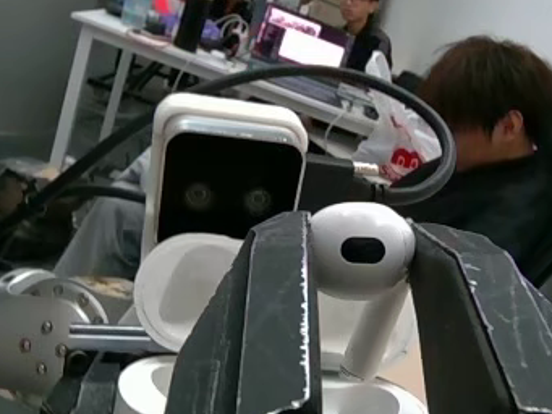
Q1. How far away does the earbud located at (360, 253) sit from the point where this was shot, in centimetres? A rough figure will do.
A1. I'd say 10 cm.

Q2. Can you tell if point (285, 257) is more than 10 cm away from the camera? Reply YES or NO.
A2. NO.

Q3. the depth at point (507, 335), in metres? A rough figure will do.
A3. Its depth is about 0.07 m.

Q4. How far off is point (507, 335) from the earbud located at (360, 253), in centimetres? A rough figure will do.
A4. Looks like 3 cm.

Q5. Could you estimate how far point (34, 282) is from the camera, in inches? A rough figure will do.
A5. Close to 12 in.

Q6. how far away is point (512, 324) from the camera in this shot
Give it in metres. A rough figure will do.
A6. About 0.07 m from the camera.

